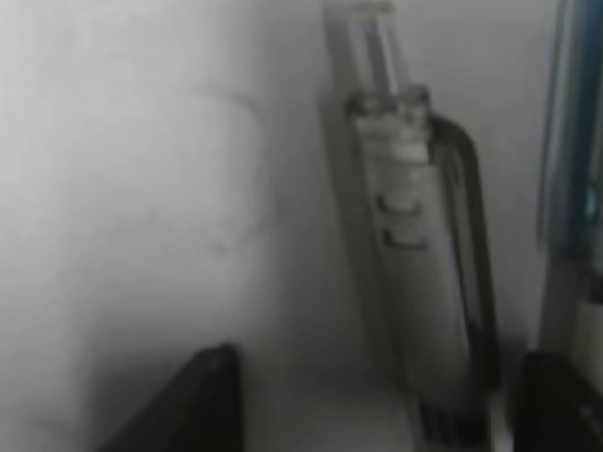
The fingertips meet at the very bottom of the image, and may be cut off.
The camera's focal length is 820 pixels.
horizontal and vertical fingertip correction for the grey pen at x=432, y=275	Right: 0.01 m, up: 0.03 m
